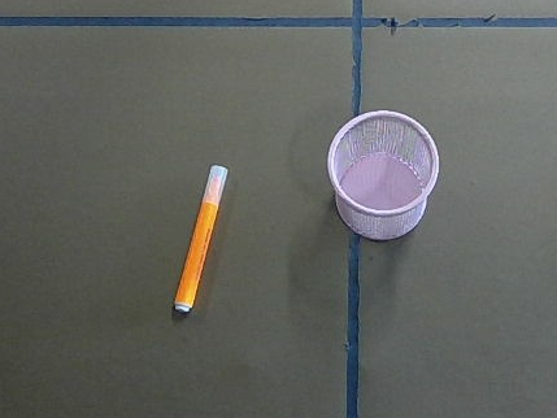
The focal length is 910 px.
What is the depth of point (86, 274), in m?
0.808
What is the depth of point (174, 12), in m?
0.901
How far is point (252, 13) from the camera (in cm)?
90.1
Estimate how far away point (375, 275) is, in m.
0.814
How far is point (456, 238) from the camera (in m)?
0.822
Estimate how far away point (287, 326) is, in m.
0.793
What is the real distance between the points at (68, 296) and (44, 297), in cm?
2.1
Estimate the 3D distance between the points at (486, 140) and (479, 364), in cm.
20.6
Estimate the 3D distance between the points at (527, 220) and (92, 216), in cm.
39.7
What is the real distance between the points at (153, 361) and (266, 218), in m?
0.157
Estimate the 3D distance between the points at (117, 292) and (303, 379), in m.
0.182
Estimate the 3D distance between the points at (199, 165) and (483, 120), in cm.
27.1
